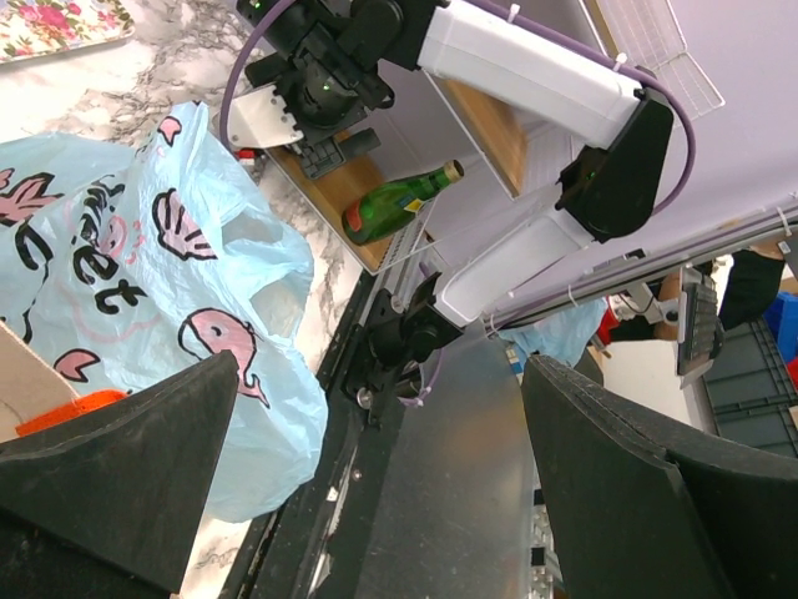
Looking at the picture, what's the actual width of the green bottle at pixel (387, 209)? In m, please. About 0.058 meters
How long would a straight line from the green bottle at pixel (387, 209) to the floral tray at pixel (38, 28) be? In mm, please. About 410 millimeters
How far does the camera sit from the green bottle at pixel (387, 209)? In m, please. About 0.676 meters
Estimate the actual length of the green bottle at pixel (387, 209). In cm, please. About 19.3 centimeters
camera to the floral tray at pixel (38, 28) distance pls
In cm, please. About 45.3 centimeters
